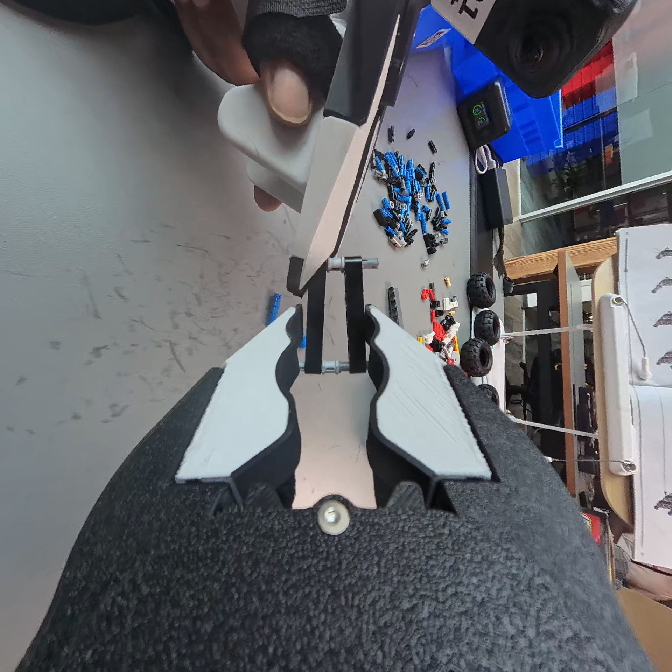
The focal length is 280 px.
Tell me the distance between the camera and the spot at pixel [418, 456].
About 2.6 inches.
Tell me the depth offset from the spot at pixel [165, 383] to the spot at pixel [502, 365].
About 14.9 inches.
quick q: the spot at pixel [47, 61] under 2 inches from the cam? Yes or no?
No.
Not the pixel distance, the real one: how far is the spot at pixel [47, 61] from the spot at pixel [45, 379]?
About 5.3 inches.
Which of these is closer to the viewer: the spot at pixel [45, 379] or the spot at pixel [443, 240]?
The spot at pixel [45, 379].
Say how far the spot at pixel [165, 383] is from the spot at pixel [443, 240].
About 14.1 inches.
Give me the range from the camera to the spot at pixel [516, 495].
About 2.3 inches.
